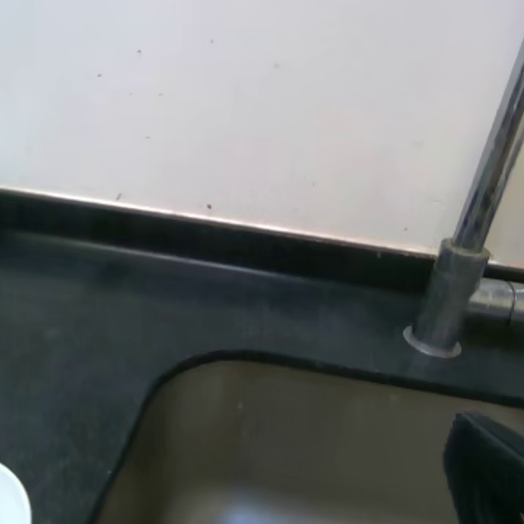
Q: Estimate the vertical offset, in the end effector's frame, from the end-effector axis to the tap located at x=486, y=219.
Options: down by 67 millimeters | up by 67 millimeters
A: down by 67 millimeters
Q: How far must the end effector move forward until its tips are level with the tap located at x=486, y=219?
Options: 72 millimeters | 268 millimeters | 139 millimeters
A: 268 millimeters
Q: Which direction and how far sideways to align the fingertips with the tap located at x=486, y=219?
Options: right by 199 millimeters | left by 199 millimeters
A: right by 199 millimeters
